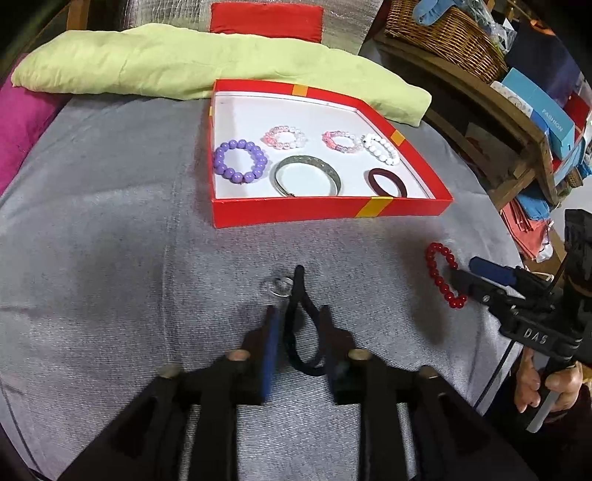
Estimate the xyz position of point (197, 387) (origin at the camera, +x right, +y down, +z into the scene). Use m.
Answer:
(-0.035, 0.047, 0.065)

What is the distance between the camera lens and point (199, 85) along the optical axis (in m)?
0.25

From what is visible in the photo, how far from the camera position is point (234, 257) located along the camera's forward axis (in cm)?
15.3

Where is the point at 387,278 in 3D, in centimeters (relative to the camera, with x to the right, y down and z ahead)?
(7.5, 2.0, 17.4)

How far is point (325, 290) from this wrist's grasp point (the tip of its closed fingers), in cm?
3.4

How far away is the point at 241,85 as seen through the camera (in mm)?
273

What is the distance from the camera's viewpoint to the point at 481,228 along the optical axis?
28.5 centimetres

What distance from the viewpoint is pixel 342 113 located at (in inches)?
12.86

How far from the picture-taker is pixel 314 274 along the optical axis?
6.32 inches

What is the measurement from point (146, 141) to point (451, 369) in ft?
1.27

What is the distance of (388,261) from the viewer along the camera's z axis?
184 millimetres

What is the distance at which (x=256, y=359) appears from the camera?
7.9 centimetres

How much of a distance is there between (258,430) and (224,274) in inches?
3.98

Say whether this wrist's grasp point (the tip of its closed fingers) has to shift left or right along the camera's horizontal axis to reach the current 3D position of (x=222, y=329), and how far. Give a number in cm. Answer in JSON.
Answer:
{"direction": "left", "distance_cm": 4.3}

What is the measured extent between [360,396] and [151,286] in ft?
0.44

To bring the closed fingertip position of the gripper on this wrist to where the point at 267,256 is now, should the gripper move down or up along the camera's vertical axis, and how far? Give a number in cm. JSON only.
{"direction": "up", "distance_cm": 3.3}

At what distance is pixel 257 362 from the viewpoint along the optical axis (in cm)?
7.7

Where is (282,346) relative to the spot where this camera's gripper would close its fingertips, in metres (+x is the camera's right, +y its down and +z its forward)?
(-0.008, 0.022, 0.000)

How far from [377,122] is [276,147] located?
0.22m

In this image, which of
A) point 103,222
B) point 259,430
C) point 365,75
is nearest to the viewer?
point 259,430

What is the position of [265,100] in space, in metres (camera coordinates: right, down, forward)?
(-0.047, -0.234, 0.288)

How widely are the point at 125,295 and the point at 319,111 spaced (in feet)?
1.15

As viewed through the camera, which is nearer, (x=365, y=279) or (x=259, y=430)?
(x=259, y=430)

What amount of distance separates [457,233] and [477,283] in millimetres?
136

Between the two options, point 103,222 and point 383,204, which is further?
point 383,204

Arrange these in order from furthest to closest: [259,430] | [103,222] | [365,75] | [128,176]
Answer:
1. [365,75]
2. [128,176]
3. [103,222]
4. [259,430]

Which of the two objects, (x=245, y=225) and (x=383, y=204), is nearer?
(x=245, y=225)
